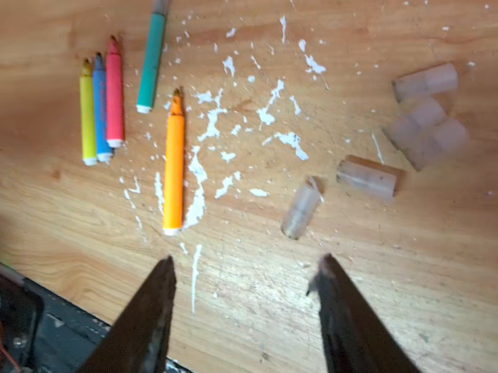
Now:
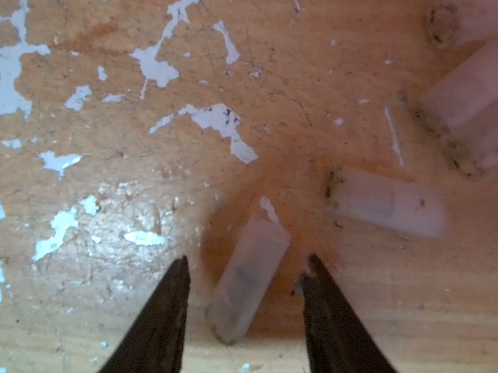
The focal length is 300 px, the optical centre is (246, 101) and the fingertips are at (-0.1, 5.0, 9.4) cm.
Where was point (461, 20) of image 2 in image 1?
[399, 89]
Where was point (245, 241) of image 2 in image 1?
[299, 194]
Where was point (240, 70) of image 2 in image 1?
[300, 117]
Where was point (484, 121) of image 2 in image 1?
[416, 139]
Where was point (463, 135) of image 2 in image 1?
[405, 146]
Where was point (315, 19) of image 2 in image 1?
[335, 92]
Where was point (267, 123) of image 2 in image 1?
[313, 141]
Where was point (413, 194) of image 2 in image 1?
[378, 174]
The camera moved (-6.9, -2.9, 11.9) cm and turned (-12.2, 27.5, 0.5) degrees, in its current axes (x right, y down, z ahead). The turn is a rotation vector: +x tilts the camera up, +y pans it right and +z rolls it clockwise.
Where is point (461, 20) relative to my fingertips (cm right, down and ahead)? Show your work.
Match in image 1: (399, 89)
Lens distortion: small
Corrected for the turn = (399, 89) rotated by (12.2, -27.5, -0.5) degrees = (245, 27)
Parallax in x = 245 − 461 = -216 px
Pixels from centre = 245 − 246 = -1 px
Depth = (focal length × move right − pixels from centre × move ahead) ÷ parallax = (300 × (-6.9) − (-1) × 11.9) ÷ (-216) = (-2070 − (-11.9)) ÷ (-216) = -2058.1 ÷ (-216) = 9.5 cm
Right of the camera ≈ 6.8 cm
Down from the camera ≈ -2.4 cm
Offset = (right, down, depth) − fingertips = (6.8, -2.4, 9.5) − (-0.1, 5.0, 9.4) = (6.9, -7.4, 0.1) cm
Would closing now pinch that exact spot? no
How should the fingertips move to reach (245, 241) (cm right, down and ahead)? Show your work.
Match in image 1: (299, 194)
Lens distortion: small
Corrected for the turn = (299, 194) rotated by (12.2, -27.5, -0.5) degrees = (152, 128)
Parallax in y = 128 − 241 = -113 px
Pixels from centre = 128 − 101 = 27 px
Depth = (focal length × move down − pixels from centre × move ahead) ÷ parallax = (300 × (-2.9) − 27 × 11.9) ÷ (-113) = (-870 − 321.3) ÷ (-113) = -1191.3 ÷ (-113) = 10.5 cm
Right of the camera ≈ -0.1 cm
Down from the camera ≈ 4.6 cm
Offset = (right, down, depth) − fingertips = (-0.1, 4.6, 10.5) − (-0.1, 5.0, 9.4) = (0.0, -0.4, 1.1) cm
Would closing now pinch that exact spot? maybe
